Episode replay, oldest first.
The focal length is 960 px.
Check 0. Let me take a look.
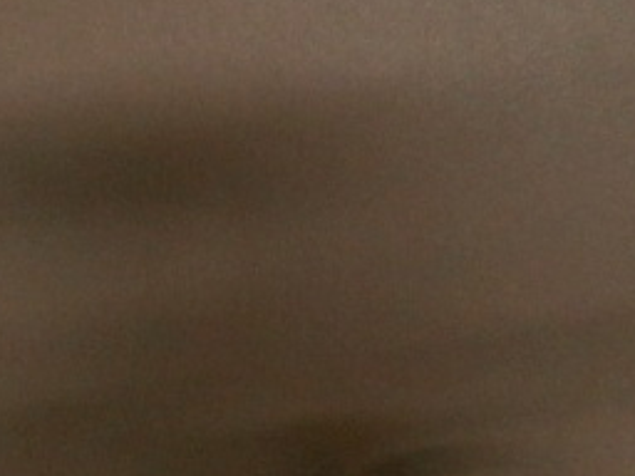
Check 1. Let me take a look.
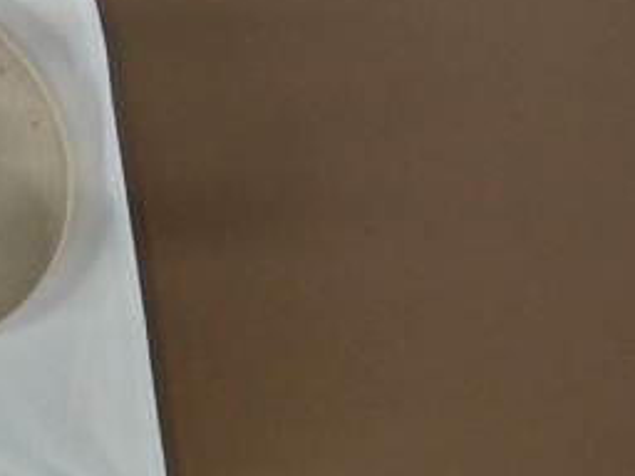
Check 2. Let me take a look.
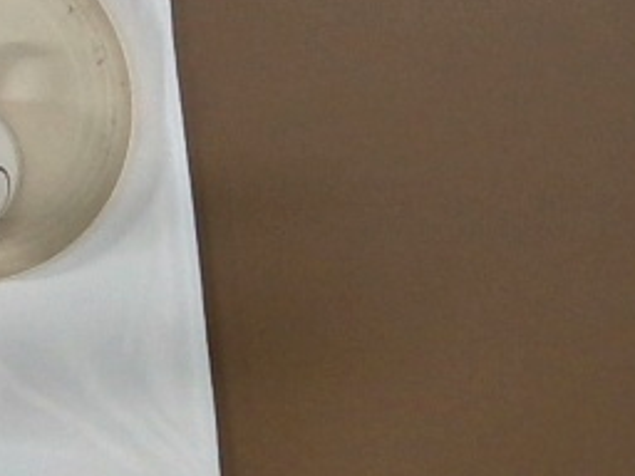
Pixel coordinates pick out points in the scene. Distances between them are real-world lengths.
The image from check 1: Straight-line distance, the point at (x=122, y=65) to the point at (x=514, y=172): 23.8 cm.
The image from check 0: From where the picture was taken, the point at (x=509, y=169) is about 23.6 cm away.
